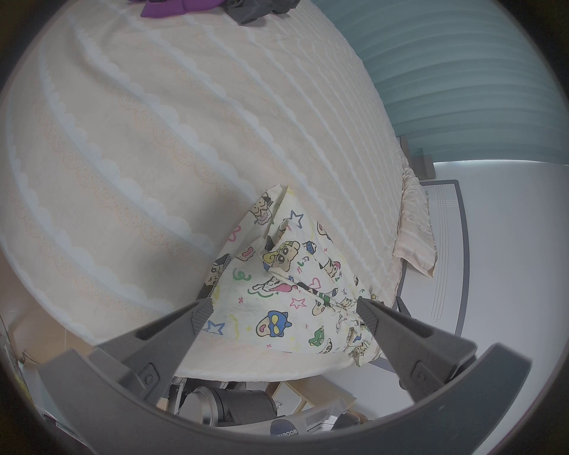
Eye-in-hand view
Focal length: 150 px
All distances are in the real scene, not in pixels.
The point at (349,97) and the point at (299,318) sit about 604 millimeters from each other.
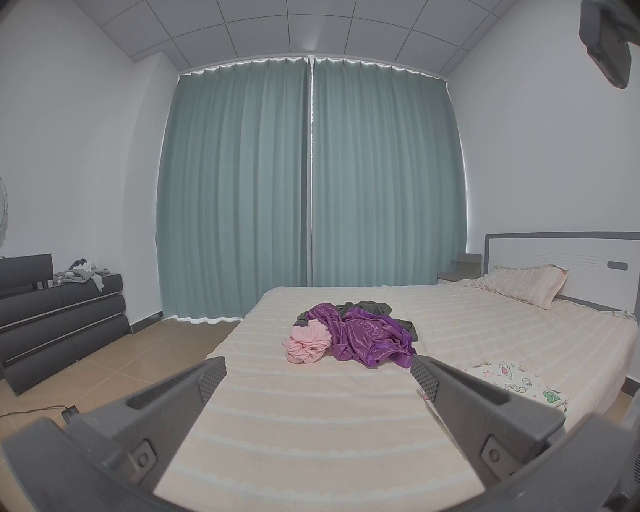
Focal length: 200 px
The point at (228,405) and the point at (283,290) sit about 1127 millimeters from each other.
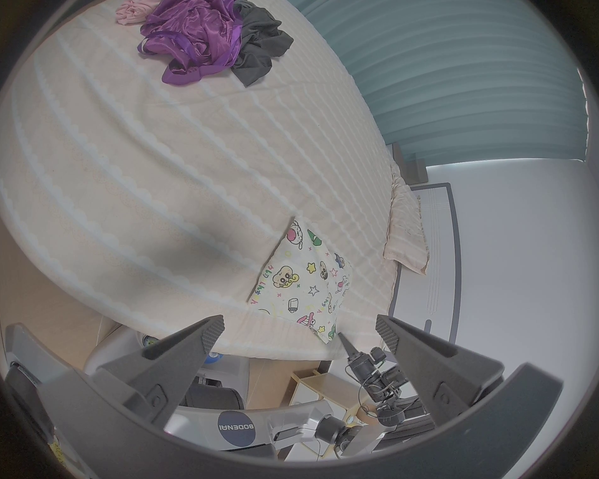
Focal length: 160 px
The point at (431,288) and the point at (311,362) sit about 1007 millimeters from each other.
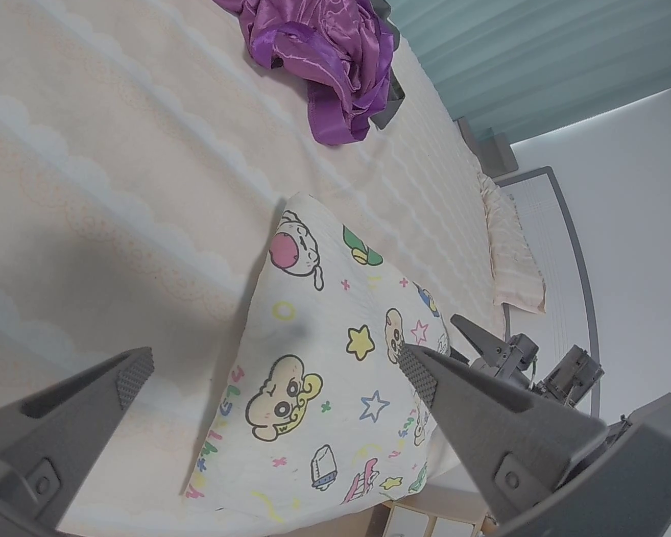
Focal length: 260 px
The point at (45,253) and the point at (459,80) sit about 1859 millimeters from each other.
